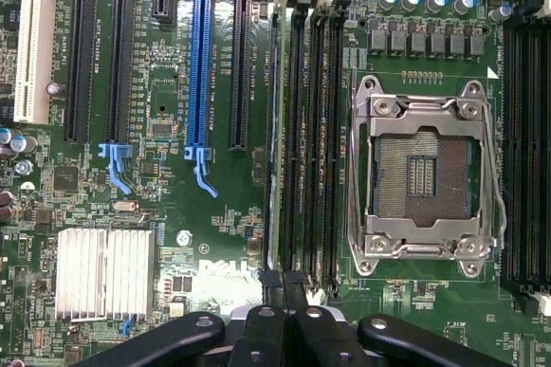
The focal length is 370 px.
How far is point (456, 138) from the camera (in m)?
0.195
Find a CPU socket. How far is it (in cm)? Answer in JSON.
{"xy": [426, 201], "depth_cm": 19.4}
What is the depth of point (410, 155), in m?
0.194
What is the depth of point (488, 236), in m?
0.193
